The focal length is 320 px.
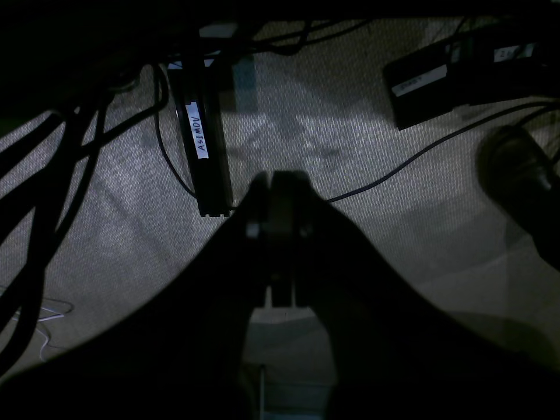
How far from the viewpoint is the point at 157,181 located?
71.7cm

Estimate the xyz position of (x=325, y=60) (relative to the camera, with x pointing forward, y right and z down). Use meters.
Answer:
(0.602, 0.088, -0.284)

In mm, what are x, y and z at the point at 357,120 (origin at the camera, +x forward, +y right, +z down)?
(660, 163, -188)

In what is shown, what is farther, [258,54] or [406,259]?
[406,259]

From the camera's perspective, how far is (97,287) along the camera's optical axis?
0.910 metres

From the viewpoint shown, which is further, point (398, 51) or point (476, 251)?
point (476, 251)

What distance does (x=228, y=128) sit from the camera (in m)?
0.684

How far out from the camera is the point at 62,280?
902 mm

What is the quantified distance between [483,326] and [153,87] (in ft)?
3.781

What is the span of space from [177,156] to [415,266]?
674 mm

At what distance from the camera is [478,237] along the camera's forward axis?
2.623ft

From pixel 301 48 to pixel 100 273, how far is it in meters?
0.747

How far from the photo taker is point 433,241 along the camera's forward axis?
81.4 centimetres

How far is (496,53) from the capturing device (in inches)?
20.16

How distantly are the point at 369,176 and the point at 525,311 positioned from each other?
2.391 ft

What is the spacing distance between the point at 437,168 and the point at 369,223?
0.682ft

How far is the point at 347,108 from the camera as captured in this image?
0.647m

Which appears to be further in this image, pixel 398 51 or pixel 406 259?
pixel 406 259

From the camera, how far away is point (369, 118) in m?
0.657

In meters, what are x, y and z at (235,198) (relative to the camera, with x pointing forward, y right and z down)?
(0.774, -0.104, -0.029)

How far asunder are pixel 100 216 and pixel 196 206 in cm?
22.7
